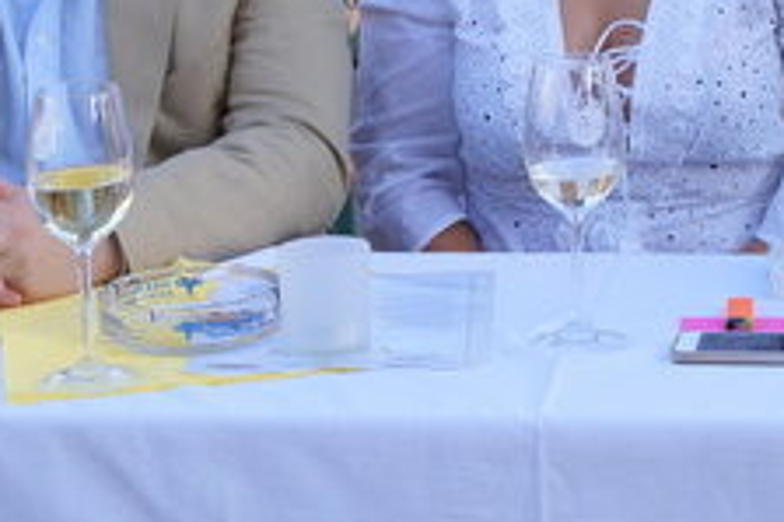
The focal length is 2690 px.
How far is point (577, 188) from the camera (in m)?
2.352
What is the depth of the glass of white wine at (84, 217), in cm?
228.9
